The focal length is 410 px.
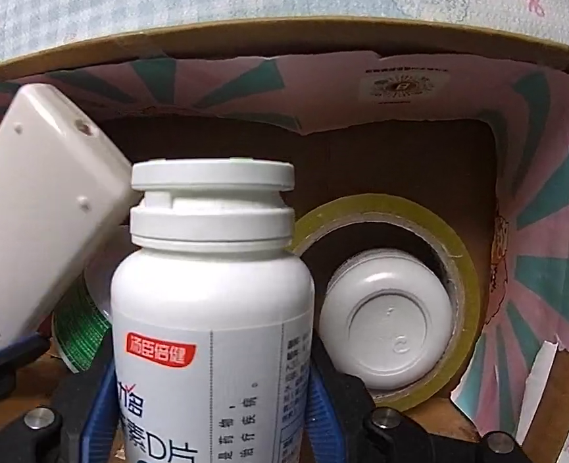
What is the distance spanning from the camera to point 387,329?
0.450ft

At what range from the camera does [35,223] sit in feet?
0.394

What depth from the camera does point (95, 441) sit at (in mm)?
68

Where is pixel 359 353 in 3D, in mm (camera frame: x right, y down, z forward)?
(28, 43, 138)

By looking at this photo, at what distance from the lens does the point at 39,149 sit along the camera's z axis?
0.113 meters

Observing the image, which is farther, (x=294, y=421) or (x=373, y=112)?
(x=373, y=112)

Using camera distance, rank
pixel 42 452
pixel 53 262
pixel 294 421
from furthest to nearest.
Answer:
pixel 53 262 → pixel 294 421 → pixel 42 452

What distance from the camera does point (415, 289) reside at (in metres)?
0.134

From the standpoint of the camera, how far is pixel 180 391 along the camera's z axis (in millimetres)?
77

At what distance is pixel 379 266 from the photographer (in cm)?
13.7

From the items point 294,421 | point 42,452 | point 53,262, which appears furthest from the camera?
point 53,262

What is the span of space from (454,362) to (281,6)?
0.168 metres

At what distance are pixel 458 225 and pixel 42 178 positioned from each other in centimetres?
16.6

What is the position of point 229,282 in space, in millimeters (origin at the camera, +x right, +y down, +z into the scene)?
(-11, 10, 80)

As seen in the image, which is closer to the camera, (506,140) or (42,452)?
(42,452)

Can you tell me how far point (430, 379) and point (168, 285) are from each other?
0.368 feet

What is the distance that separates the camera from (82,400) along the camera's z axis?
0.076 meters

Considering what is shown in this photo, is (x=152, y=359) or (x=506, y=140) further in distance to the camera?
(x=506, y=140)

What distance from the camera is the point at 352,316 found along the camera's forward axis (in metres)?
0.137

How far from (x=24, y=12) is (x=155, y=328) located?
221 millimetres

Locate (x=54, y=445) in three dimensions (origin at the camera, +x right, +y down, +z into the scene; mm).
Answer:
(-44, 44, 63)

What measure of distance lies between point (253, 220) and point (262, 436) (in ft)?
0.160

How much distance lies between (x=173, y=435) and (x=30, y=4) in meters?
0.240
